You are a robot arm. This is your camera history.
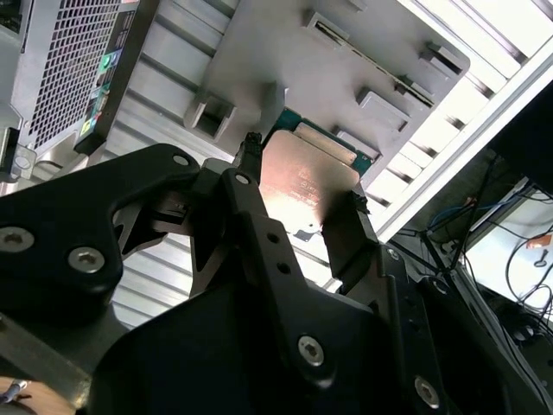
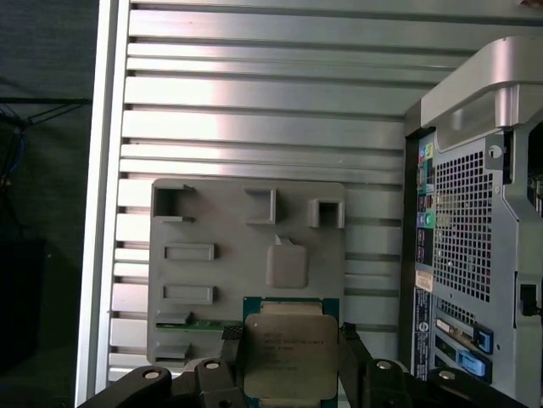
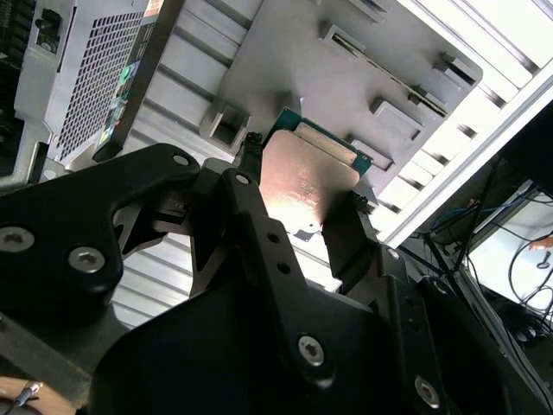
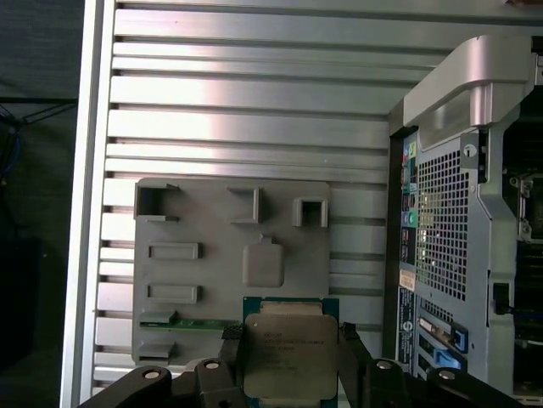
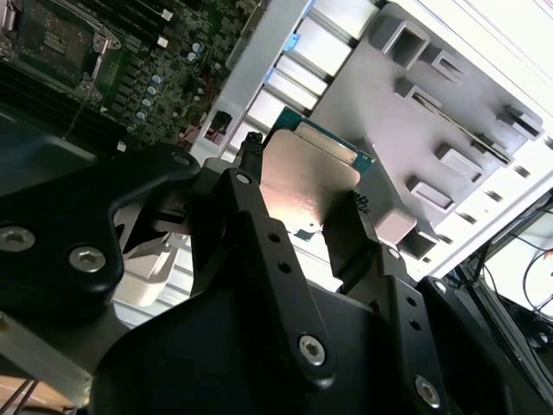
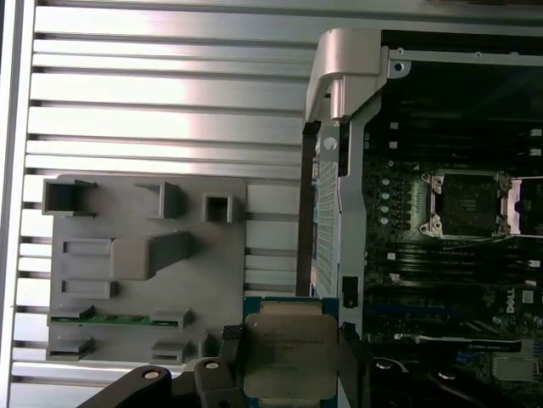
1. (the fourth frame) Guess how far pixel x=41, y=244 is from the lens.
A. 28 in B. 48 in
B. 48 in
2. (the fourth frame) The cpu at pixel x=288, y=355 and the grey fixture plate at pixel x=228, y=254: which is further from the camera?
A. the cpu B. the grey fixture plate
B. the grey fixture plate
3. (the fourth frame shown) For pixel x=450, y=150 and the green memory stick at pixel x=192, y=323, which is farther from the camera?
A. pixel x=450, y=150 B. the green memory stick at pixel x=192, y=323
B. the green memory stick at pixel x=192, y=323
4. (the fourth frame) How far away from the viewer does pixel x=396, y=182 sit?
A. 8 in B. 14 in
B. 14 in
